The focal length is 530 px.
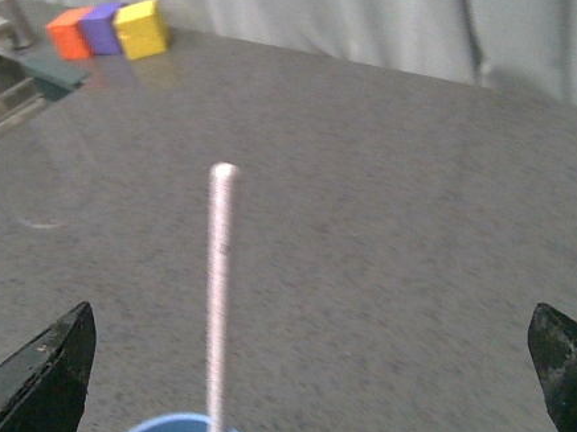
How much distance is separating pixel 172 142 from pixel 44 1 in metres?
0.794

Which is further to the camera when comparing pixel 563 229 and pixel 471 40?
pixel 471 40

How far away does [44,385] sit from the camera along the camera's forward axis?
0.077 metres

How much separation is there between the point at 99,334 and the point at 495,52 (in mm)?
427

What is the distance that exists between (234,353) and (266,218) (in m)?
0.135

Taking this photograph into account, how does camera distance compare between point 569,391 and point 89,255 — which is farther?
point 89,255

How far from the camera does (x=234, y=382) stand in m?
0.350

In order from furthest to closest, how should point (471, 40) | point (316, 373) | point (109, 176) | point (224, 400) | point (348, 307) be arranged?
point (109, 176) → point (471, 40) → point (348, 307) → point (316, 373) → point (224, 400)

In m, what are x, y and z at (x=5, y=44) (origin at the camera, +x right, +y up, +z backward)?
(-0.523, 0.318, -0.931)

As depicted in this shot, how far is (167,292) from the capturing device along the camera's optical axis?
1.386ft

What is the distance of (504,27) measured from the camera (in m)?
0.469

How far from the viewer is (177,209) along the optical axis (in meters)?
0.500

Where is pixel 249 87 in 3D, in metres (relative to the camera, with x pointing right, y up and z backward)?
(-0.048, 0.157, -0.639)

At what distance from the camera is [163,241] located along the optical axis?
1.543 ft

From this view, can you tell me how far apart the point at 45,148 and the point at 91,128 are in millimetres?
63

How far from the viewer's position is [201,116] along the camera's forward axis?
0.616m

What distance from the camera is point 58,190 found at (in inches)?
22.48

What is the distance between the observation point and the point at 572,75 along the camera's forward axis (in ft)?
1.594

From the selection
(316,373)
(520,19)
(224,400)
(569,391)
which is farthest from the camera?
(520,19)

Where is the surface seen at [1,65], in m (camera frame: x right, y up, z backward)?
(-0.535, 0.282, -0.941)

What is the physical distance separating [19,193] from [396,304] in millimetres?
448

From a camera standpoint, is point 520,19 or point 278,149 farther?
point 278,149

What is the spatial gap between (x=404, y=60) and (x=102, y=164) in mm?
361
